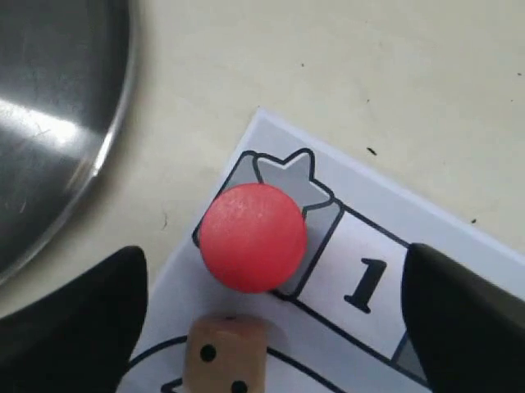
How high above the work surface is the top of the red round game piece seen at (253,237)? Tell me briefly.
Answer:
It reaches 2.1 inches.
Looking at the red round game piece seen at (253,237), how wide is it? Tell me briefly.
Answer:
About 1.3 inches.
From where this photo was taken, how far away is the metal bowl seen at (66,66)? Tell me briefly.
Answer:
The camera is 7.6 inches from the metal bowl seen at (66,66).
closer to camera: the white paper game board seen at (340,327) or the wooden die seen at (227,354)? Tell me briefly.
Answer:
The wooden die, it seems.
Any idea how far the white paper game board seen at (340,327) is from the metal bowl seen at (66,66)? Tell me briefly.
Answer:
Roughly 6.8 inches.
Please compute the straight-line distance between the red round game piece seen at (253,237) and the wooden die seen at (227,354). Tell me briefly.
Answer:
It comes to 1.9 inches.
